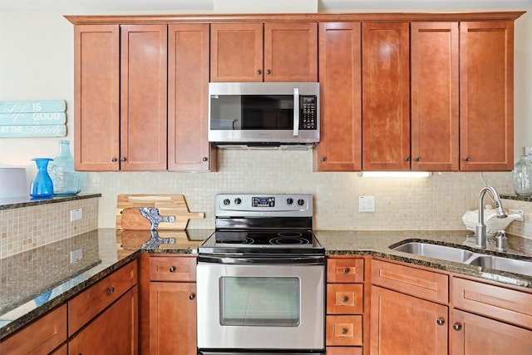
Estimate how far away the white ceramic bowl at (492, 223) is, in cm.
206.6
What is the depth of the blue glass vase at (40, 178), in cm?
201.8
